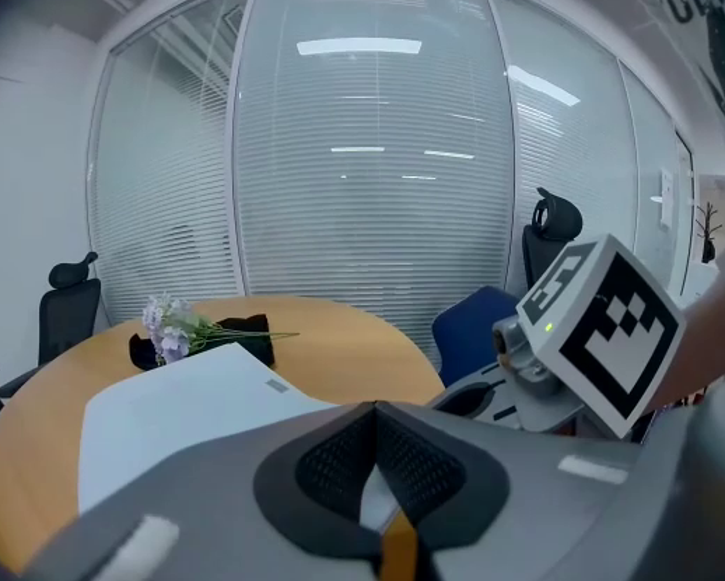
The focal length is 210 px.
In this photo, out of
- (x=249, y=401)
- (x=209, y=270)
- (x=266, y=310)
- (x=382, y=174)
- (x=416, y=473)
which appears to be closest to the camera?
(x=416, y=473)

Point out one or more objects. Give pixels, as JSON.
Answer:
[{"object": "folder", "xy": [184, 401]}]

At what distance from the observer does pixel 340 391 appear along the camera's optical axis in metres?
0.298

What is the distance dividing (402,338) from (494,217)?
660mm

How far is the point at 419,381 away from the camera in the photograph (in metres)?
0.311

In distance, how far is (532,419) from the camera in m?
0.069

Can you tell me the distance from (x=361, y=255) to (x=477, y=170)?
0.563 metres

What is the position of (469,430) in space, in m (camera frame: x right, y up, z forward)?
(0.039, -0.051, 0.062)

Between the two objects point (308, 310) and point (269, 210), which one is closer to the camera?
point (308, 310)

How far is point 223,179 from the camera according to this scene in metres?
0.680

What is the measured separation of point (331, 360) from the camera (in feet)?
1.229

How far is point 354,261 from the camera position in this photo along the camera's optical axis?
2.584 ft

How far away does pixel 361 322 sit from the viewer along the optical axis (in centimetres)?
54.0

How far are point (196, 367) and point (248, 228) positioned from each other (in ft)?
2.105

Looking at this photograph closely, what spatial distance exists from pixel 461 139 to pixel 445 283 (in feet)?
1.869

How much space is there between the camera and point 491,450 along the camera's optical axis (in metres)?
0.051

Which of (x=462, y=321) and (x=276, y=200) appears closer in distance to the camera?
(x=462, y=321)

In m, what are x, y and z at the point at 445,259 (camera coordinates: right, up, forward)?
(0.325, 0.123, 0.786)
